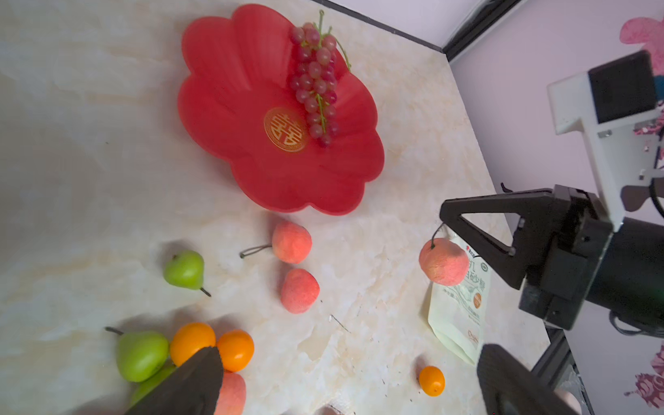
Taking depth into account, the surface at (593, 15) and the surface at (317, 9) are 0.557 metres apart.
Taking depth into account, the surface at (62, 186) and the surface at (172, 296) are 0.119 metres apart.
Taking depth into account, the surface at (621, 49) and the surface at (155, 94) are 0.786 metres apart.
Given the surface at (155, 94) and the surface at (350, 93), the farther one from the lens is the surface at (350, 93).
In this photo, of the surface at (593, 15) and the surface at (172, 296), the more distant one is the surface at (593, 15).
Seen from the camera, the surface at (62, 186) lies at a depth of 0.231 metres.
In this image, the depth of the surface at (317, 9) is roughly 0.470 metres.
